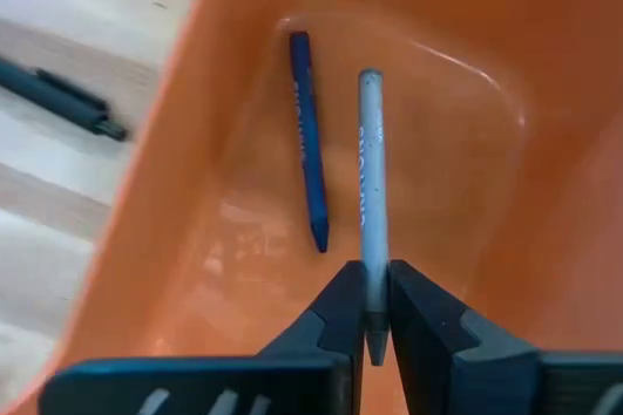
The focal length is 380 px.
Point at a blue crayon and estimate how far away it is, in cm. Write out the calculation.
Location: (307, 141)
Endpoints: (297, 31), (321, 253)
Size in pixels = sqrt((321 - 297)^2 + (253 - 31)^2) = 223 px
True size: about 9.3 cm
Depth = focal length * true size / size in pixels = 380 * 9.3 / 223 = 15.8 cm
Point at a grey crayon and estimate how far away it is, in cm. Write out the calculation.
Location: (370, 176)
Endpoints: (368, 69), (379, 364)
Size in pixels = sqrt((379 - 368)^2 + (364 - 69)^2) = 295 px
True size: about 8.4 cm
Depth = focal length * true size / size in pixels = 380 * 8.4 / 295 = 10.8 cm
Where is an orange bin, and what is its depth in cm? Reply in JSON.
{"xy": [571, 152], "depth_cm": 14.6}
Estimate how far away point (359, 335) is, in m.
0.07
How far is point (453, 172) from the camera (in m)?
0.17
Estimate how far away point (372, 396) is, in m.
0.17
